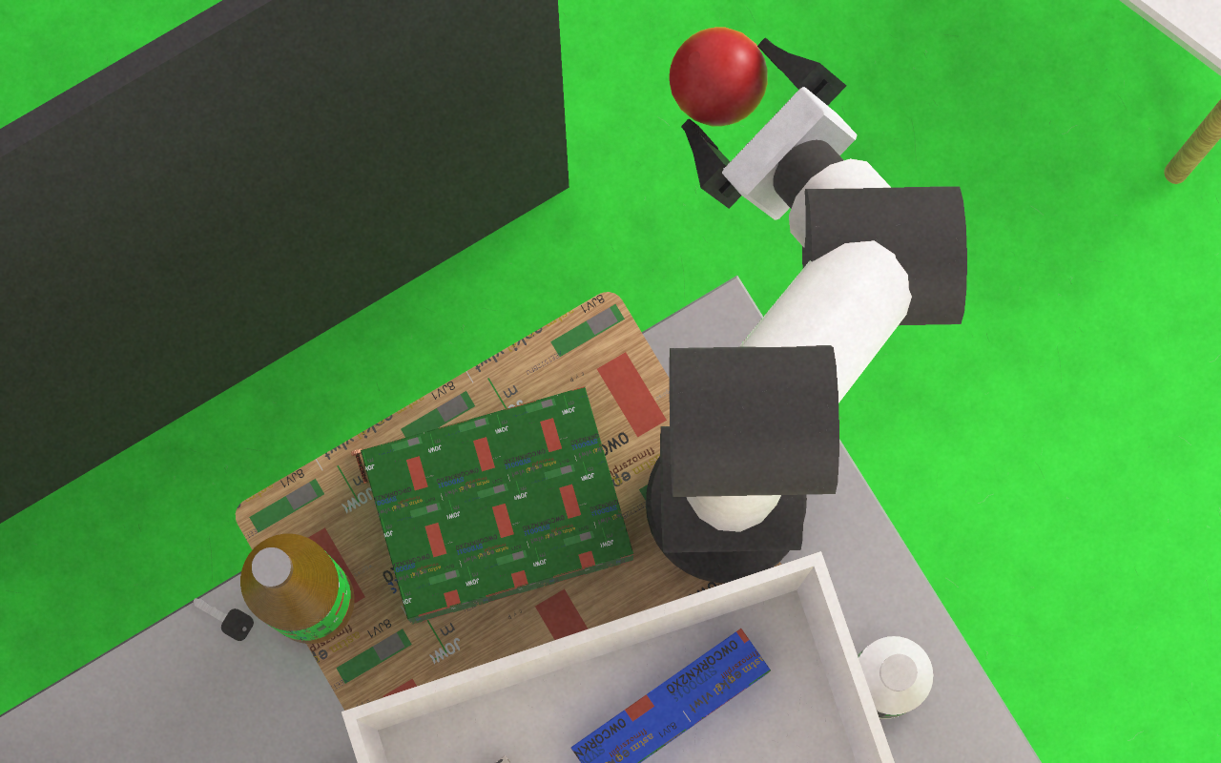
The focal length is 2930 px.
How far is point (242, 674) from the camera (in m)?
2.532
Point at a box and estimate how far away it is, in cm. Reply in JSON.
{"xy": [497, 505], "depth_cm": 249.5}
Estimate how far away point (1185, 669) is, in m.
3.436
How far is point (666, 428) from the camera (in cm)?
242.5
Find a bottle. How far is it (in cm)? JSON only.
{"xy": [297, 588], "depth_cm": 230.9}
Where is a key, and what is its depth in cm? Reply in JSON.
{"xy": [229, 620], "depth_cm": 253.7}
